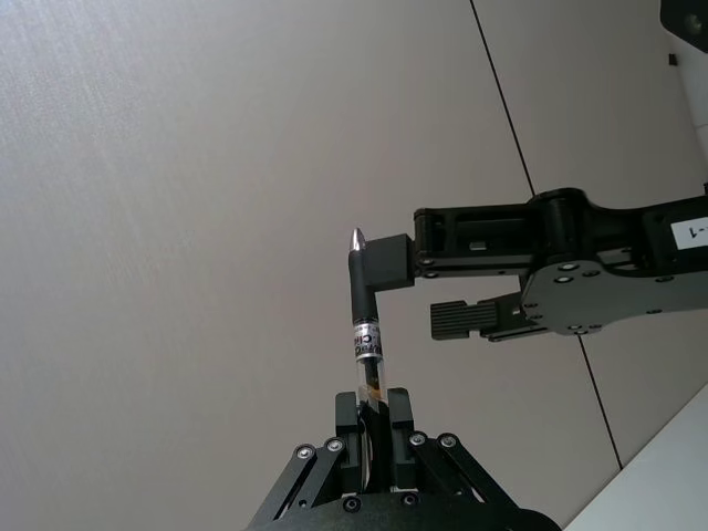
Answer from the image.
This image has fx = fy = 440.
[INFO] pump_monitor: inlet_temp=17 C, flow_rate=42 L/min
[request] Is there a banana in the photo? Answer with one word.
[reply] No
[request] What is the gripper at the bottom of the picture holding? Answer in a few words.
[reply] A pen
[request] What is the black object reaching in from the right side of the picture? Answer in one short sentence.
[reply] It is another robot arm with a gripper.
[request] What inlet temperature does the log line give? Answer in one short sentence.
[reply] The inlet temperature is 17 C.
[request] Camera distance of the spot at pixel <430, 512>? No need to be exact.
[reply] 105 mm.
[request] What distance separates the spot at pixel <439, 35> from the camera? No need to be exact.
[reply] 467 mm.
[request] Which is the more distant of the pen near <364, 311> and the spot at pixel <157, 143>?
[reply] The spot at pixel <157, 143>.
